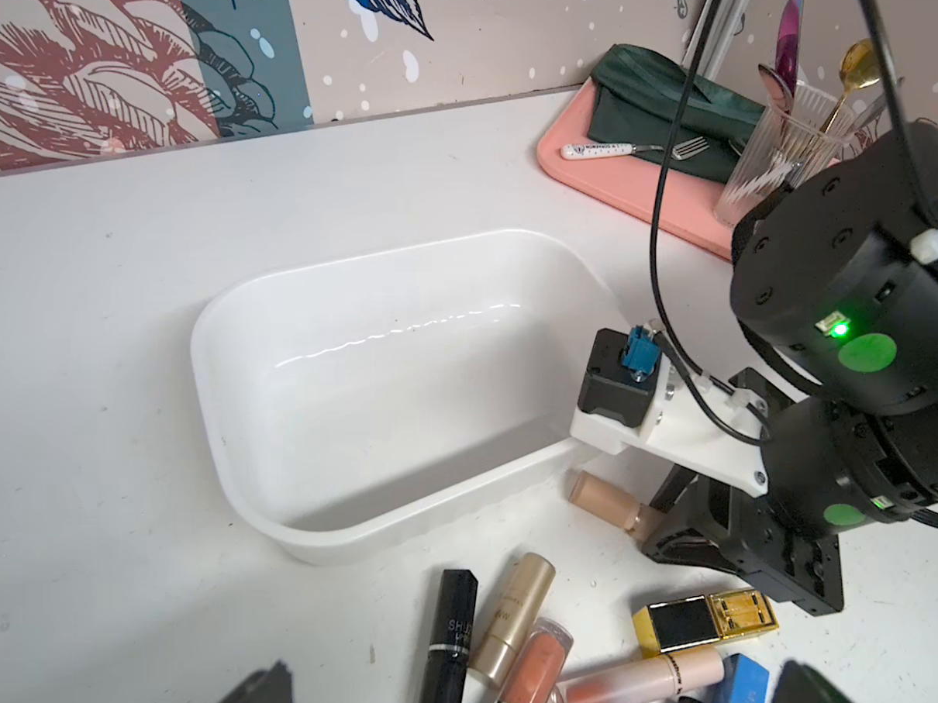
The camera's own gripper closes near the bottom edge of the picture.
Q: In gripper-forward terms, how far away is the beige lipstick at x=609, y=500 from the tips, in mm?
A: 190 mm
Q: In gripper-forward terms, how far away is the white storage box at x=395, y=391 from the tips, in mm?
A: 249 mm
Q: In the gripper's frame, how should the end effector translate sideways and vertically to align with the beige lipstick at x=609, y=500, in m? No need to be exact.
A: right by 0.05 m; down by 0.11 m
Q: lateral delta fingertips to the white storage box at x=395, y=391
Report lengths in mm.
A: left by 92 mm
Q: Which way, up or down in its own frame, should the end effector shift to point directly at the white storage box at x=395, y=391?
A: down
